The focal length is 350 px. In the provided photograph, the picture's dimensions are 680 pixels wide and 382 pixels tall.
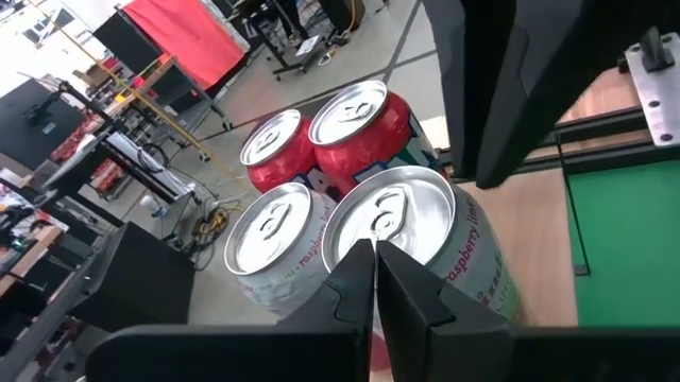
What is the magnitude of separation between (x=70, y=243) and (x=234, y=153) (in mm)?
1607

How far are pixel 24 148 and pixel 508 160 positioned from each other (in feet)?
9.850

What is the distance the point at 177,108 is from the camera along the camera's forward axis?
4155mm

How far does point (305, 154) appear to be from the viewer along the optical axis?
0.223 meters

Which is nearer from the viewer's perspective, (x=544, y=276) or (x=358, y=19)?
(x=544, y=276)

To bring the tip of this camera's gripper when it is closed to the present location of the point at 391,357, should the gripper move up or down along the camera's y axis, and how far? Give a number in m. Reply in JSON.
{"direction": "down", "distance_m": 0.022}

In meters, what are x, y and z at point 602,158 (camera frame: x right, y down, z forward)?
(0.283, -0.039, 0.371)

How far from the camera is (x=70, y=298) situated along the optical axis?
1869mm

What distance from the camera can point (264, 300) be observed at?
156mm

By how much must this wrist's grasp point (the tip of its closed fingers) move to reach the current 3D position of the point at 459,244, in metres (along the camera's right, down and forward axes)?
(0.027, -0.003, 0.001)

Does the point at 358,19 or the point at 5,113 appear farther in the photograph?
the point at 358,19

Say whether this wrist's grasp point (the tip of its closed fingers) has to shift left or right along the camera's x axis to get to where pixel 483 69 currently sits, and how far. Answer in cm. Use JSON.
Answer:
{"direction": "right", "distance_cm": 3.5}

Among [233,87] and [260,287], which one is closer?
[260,287]

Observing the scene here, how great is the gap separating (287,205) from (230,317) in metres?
1.958

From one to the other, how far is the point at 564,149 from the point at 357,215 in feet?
1.291

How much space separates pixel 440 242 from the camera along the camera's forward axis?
0.362 feet

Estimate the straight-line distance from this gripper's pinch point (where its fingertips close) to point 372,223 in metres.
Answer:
0.022

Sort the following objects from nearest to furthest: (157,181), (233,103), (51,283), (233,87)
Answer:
(51,283), (157,181), (233,103), (233,87)

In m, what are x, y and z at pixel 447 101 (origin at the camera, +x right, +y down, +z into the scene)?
(0.035, -0.031, 0.116)

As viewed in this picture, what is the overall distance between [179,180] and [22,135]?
3.711 feet

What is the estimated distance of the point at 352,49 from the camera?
3530mm

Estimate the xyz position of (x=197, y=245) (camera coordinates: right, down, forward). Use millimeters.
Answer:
(-1129, 399, 2653)

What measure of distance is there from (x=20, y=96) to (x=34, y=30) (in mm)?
2286

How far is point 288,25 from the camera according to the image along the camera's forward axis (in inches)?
155.06

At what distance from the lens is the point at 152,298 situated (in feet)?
6.456

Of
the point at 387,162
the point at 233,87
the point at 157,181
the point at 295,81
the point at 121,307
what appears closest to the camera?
the point at 387,162

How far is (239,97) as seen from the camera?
456.5 centimetres
